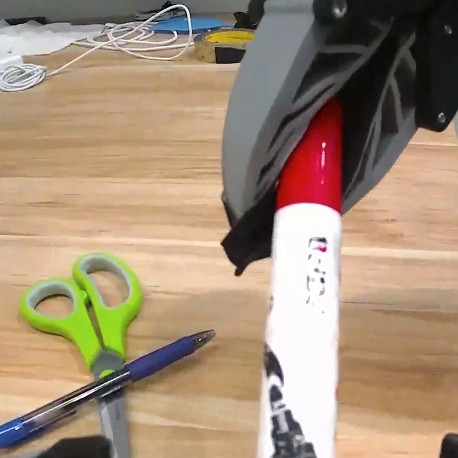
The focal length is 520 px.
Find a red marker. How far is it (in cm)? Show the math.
Location: (295, 451)
Edge pixels: (262, 380), (336, 383)
Size in pixels = √((336 − 262)² + (383 − 380)²) = 74 px
Real size ≈ 1.6 cm
Depth = focal length × real size / size in pixels = 520 × 1.6 / 74 = 11.2 cm
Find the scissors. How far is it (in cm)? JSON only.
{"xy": [96, 326], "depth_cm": 32.4}
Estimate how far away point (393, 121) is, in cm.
14.2
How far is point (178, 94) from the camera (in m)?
0.655
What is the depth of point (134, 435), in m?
0.266
